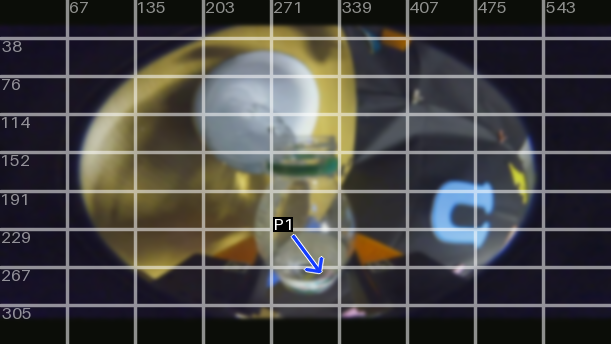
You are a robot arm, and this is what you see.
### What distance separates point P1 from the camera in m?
0.086

